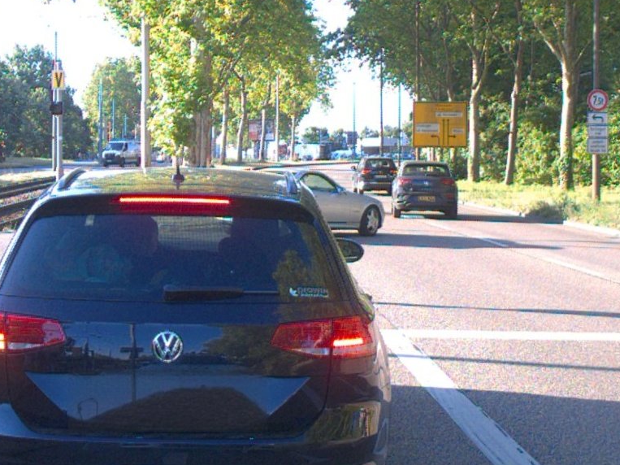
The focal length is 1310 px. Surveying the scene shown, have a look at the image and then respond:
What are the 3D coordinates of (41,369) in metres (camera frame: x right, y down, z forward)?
(-0.98, 0.47, 4.76)

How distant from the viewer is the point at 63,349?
15.6ft

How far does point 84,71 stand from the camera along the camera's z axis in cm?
2756

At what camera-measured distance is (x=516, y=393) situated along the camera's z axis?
891cm

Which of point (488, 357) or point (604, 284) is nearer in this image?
point (488, 357)

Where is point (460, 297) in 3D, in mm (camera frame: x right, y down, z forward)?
(1685, 684, 14964)

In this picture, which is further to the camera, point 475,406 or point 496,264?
point 496,264

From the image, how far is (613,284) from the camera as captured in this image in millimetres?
16999

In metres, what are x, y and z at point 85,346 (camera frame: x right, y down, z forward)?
(-0.80, 0.39, 4.66)

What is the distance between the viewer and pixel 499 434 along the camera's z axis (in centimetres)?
752

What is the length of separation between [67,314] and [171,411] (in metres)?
0.54

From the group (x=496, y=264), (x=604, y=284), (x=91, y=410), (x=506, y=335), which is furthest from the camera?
(x=496, y=264)

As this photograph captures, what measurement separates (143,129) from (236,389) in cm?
3816

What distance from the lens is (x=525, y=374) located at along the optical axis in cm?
978

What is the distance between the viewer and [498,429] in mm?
7753

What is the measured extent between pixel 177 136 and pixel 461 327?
1139 inches

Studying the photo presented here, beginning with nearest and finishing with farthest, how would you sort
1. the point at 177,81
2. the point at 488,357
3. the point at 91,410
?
the point at 91,410 < the point at 488,357 < the point at 177,81

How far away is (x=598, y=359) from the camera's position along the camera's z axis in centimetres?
1050

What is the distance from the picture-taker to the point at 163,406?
472 cm

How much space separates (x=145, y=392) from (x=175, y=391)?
4.2 inches

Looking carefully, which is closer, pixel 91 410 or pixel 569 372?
pixel 91 410

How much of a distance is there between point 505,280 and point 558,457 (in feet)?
33.2

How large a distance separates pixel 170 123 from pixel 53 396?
119ft
